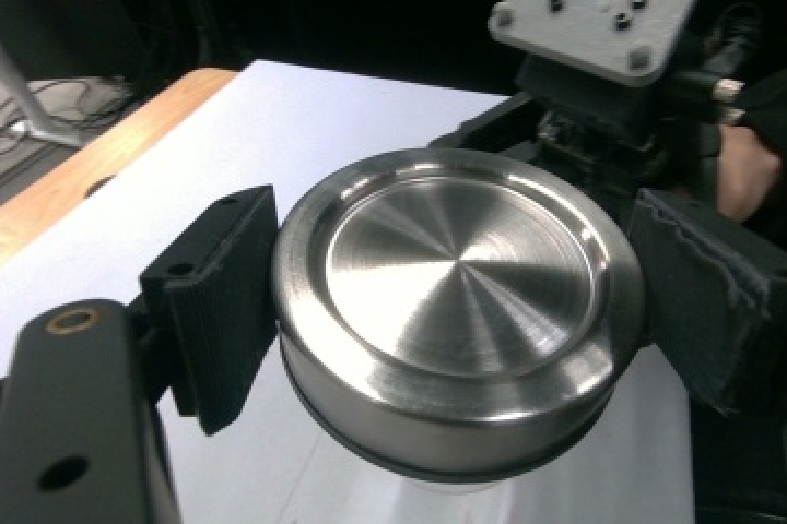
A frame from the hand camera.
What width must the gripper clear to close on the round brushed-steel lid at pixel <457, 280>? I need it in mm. I'd estimate 65 mm.
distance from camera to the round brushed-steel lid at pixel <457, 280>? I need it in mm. Approximately 90 mm.
